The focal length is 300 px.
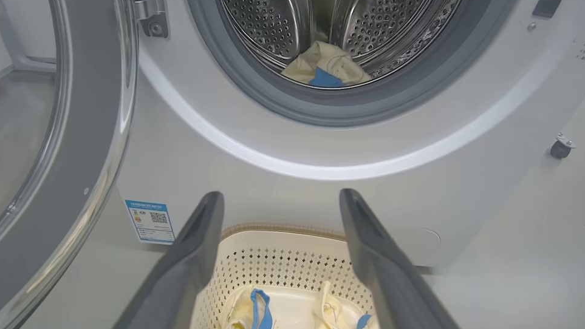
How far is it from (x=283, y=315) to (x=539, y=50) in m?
0.486

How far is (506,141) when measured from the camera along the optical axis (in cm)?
39.1

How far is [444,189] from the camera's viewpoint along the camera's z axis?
0.453 metres

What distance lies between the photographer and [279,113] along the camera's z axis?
37.6cm

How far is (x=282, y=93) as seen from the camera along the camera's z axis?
365mm

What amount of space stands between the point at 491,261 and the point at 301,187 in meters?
0.506

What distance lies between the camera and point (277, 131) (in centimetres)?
39.0

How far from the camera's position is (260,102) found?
37.0 centimetres

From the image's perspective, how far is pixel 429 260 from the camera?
1.908 feet

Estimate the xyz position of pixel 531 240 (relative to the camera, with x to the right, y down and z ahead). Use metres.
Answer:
(0.565, 0.178, 0.730)

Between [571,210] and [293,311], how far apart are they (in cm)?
83.2

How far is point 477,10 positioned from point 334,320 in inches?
17.07

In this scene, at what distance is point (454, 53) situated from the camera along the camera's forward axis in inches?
12.83

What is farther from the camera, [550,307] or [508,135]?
[550,307]

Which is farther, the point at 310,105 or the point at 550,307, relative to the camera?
the point at 550,307

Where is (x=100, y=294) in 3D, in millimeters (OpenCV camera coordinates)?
(-324, 221, 494)

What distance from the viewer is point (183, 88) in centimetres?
35.5

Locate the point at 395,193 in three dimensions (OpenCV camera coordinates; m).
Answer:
(0.152, 0.042, 0.453)

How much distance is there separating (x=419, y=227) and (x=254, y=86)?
36.5cm

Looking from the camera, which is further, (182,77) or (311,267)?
(311,267)

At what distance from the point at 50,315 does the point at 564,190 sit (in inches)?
49.90
